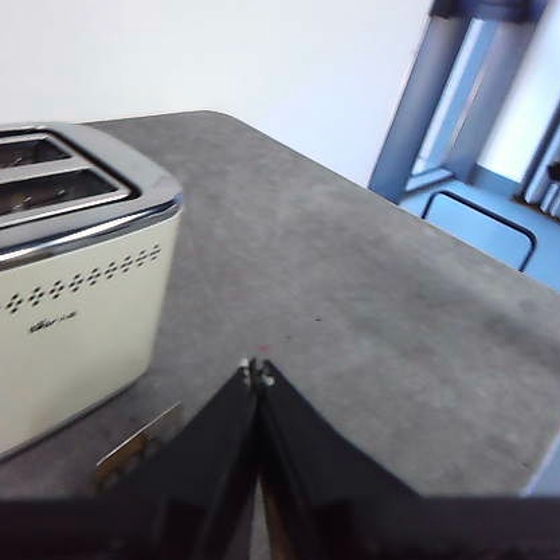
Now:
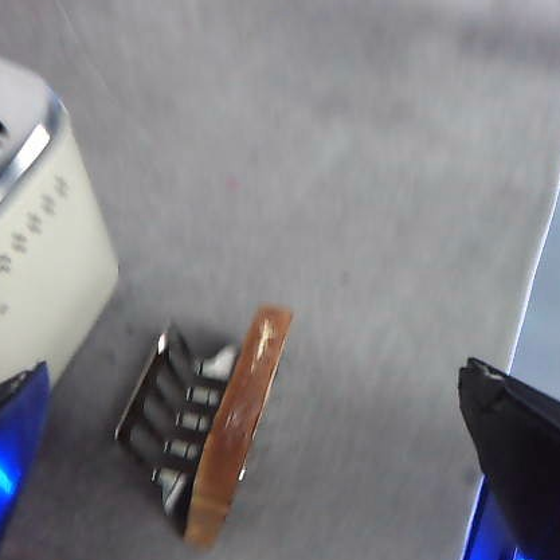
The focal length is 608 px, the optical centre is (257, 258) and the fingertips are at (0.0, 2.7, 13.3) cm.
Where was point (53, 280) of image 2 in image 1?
[109, 322]
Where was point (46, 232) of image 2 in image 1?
[127, 277]
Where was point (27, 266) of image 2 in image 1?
[103, 294]
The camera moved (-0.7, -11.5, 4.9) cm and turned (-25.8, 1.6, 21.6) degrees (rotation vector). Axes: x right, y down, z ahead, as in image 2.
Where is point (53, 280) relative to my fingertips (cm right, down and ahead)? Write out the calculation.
In image 1: (109, 322)
Lens distortion: small
Corrected for the turn = (109, 322) rotated by (25.8, -1.6, -21.6) degrees = (68, 103)
Shift in y = 103 - 280 = -177 px
Pixels from centre = 103 - 258 = -155 px
Depth = (focal length * move down - pixels from centre * move ahead) / shift = (608 * (-11.5) - (-155) * 4.9) / (-177) = (-6992 - (-759.5)) / (-177) = -6232.5 / (-177) = 35.2 cm
Right of the camera = (x - centre x) * depth / focal length = (53 - 257) * 35.2 / 608 = -11.8 cm
Down from the camera = (y - centre y) * depth / focal length = (280 - 258) * 35.2 / 608 = 1.3 cm
From the fingertips = (right, down, depth) - fingertips = (-11.8, 1.3, 35.2) - (0.0, 2.7, 13.3) = (-11.8, -1.4, 21.9) cm
Between the fingers? no
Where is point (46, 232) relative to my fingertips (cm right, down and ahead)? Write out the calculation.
In image 1: (127, 277)
Lens distortion: small
Corrected for the turn = (127, 277) rotated by (25.8, -1.6, -21.6) degrees = (62, 50)
Shift in y = 50 - 232 = -182 px
Pixels from centre = 50 - 258 = -208 px
Depth = (focal length * move down - pixels from centre * move ahead) / shift = (608 * (-11.5) - (-208) * 4.9) / (-182) = (-6992 - (-1019.2)) / (-182) = -5972.8 / (-182) = 32.8 cm
Right of the camera = (x - centre x) * depth / focal length = (46 - 257) * 32.8 / 608 = -11.4 cm
Down from the camera = (y - centre y) * depth / focal length = (232 - 258) * 32.8 / 608 = -1.4 cm
From the fingertips = (right, down, depth) - fingertips = (-11.4, -1.4, 32.8) - (0.0, 2.7, 13.3) = (-11.4, -4.1, 19.5) cm
Between the fingers? no
